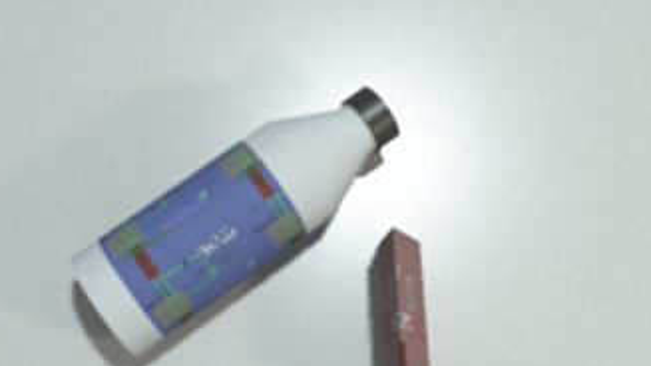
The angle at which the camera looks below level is 76 deg.
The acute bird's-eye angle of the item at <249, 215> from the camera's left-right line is 37 deg.
